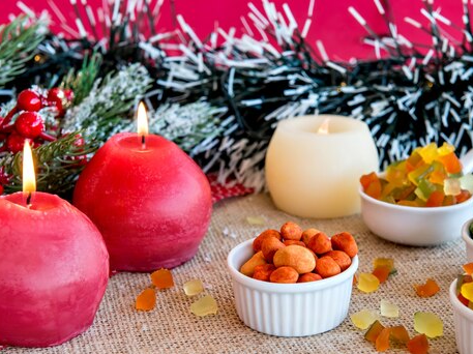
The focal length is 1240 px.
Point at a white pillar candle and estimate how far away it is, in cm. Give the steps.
Position in the image: (319, 165)
Edge pixels: (271, 196), (368, 131)
Size in pixels = sqrt((368 - 271)^2 + (196 - 131)^2) = 117 px
True size: about 7.5 cm
Distance = focal length * true size / size in pixels = 1240 * 7.5 / 117 = 79.5 cm
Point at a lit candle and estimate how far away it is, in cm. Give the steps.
Position in the image: (146, 200)
Edge pixels: (115, 136), (175, 264)
Size in pixels = sqrt((175 - 115)^2 + (264 - 136)^2) = 141 px
True size: about 8.0 cm
Distance = focal length * true size / size in pixels = 1240 * 8.0 / 141 = 70.4 cm
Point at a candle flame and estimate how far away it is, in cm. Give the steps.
Position in the image: (28, 170)
Edge pixels: (26, 140), (30, 193)
Size in pixels = sqrt((30 - 26)^2 + (193 - 140)^2) = 53 px
True size: about 2.7 cm
Distance = focal length * true size / size in pixels = 1240 * 2.7 / 53 = 63.2 cm
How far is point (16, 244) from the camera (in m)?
0.607
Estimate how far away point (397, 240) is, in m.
0.751
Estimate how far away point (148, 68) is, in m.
0.878
